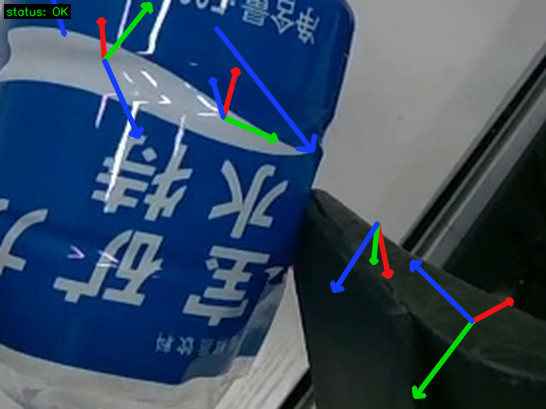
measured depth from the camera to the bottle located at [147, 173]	11.4 cm
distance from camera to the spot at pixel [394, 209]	35.7 cm
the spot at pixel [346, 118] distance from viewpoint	36.2 cm
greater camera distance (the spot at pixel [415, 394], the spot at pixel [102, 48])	the spot at pixel [102, 48]
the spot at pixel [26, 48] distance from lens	11.8 cm
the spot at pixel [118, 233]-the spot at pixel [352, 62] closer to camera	the spot at pixel [118, 233]
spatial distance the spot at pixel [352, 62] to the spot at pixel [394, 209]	7.2 cm
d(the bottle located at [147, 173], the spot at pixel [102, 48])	2.0 cm
